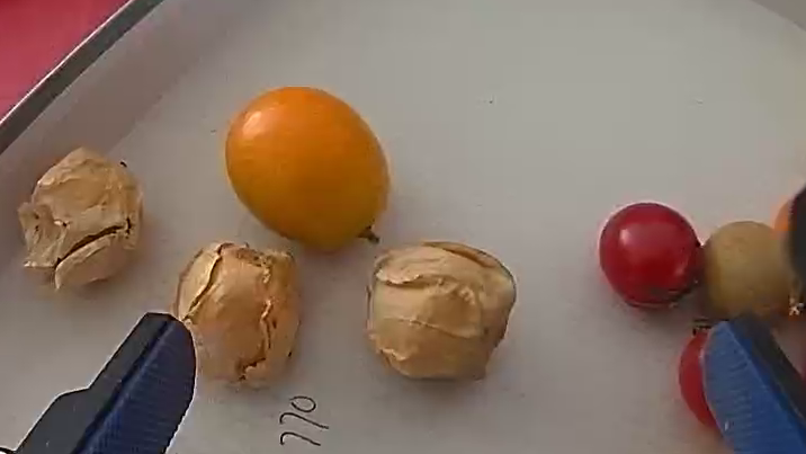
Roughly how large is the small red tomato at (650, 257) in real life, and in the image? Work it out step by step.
Physical span ~ 2.3 cm
Opposite edges: (650, 203), (650, 308)
Apparent span = 308 - 203 = 105 px
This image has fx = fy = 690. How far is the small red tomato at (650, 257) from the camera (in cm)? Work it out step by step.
Depth = focal length * physical span / apparent span = 690 * 2.3 / 105 = 15.1 cm
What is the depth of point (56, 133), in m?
0.14
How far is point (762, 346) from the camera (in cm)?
9.5
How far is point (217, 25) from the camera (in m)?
0.19
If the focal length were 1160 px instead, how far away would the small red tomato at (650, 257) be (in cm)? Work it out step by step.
Depth = focal length * physical span / apparent span = 1160 * 2.3 / 105 = 25.4 cm
